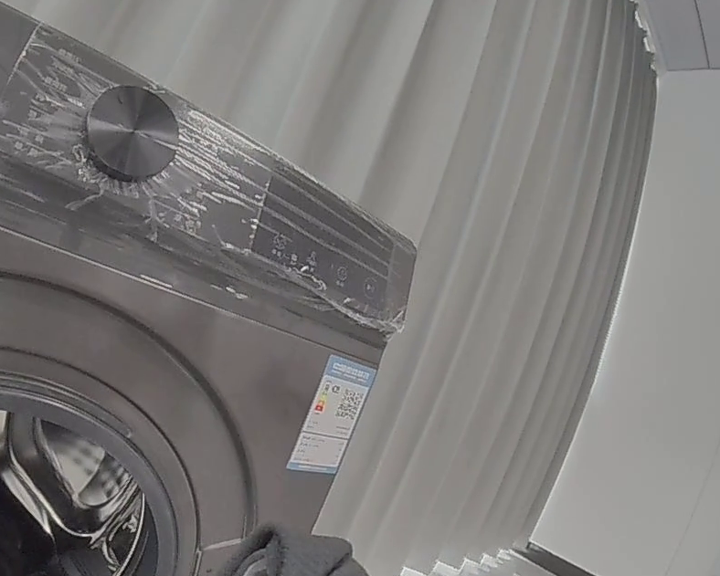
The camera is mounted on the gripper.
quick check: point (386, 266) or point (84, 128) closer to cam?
point (84, 128)
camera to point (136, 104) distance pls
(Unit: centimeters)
25.7
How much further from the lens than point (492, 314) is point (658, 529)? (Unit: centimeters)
48.0
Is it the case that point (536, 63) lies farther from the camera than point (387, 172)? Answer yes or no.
Yes
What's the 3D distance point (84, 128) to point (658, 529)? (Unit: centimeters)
265.1
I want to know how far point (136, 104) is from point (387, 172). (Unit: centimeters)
86.9
